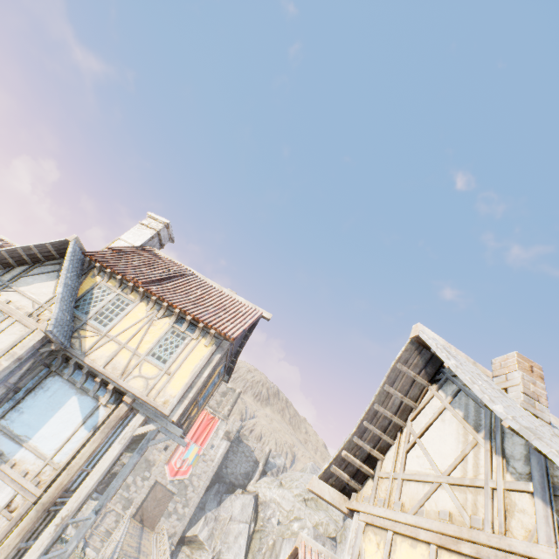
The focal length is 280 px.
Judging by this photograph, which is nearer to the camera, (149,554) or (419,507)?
(419,507)

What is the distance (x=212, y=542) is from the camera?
109 ft

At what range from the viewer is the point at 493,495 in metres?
3.46

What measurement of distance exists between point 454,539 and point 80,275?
12.3m

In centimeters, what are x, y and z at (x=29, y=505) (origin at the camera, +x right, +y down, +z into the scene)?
(-638, 576, 712)

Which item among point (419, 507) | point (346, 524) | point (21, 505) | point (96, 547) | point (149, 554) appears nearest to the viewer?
point (419, 507)

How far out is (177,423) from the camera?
871 centimetres

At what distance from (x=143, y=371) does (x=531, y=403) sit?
9.62m

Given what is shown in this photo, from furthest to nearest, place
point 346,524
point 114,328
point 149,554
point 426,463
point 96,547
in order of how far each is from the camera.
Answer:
point 346,524, point 96,547, point 149,554, point 114,328, point 426,463

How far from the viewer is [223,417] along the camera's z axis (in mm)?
40625

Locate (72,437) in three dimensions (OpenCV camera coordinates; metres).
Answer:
(-6.02, 4.59, 8.14)

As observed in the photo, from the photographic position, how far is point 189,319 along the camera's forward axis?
999 centimetres

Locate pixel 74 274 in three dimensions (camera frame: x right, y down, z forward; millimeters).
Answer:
(-7334, -172, 10008)

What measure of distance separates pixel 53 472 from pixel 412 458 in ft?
30.0

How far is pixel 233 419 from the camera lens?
133ft

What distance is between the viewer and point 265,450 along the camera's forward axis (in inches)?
1700

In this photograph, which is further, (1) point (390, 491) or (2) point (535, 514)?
(1) point (390, 491)

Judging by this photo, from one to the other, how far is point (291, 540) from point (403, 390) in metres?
38.5

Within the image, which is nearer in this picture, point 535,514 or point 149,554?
point 535,514

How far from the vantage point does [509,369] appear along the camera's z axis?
495 centimetres

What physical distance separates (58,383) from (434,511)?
34.1 feet

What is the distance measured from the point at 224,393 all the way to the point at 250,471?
12.0 m

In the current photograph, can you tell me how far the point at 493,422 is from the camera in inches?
159
